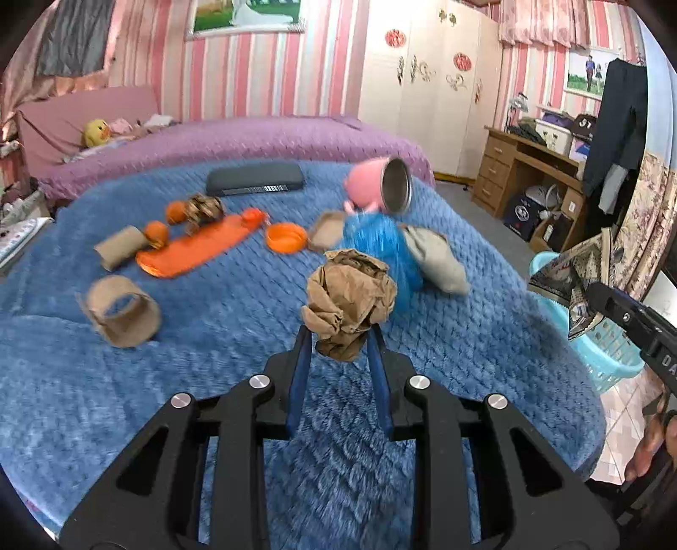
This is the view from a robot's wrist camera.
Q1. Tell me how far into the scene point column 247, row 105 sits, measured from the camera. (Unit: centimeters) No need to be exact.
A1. approximately 231cm

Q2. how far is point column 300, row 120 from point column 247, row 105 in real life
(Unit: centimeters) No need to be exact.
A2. approximately 115cm

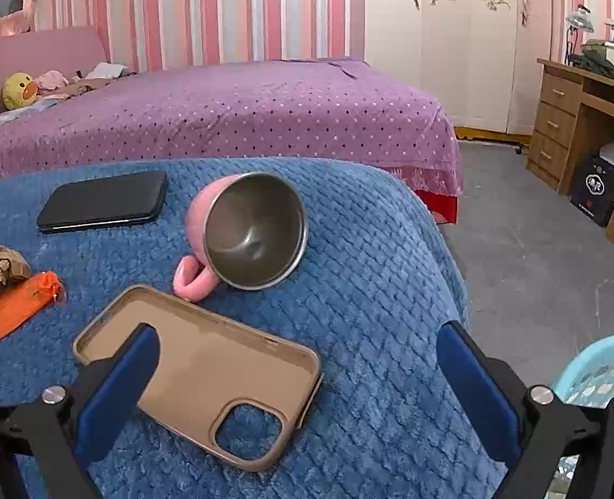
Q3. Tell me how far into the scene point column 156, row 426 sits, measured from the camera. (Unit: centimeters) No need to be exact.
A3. approximately 15cm

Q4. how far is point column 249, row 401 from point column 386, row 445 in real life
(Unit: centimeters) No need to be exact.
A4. approximately 7cm

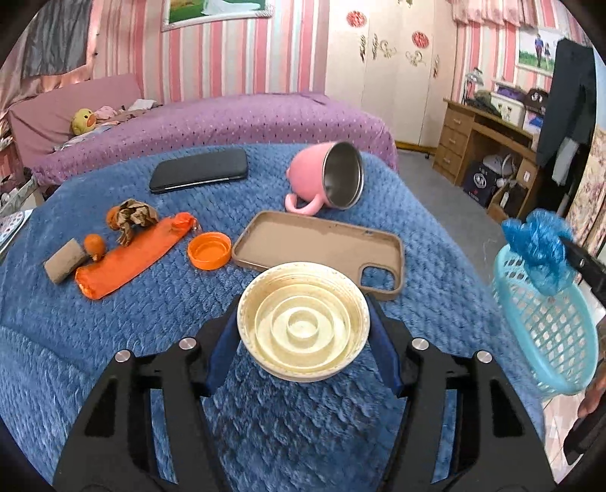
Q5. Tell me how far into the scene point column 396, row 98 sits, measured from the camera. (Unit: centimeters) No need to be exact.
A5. approximately 201cm

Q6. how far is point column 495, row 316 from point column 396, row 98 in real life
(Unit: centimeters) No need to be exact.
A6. approximately 258cm

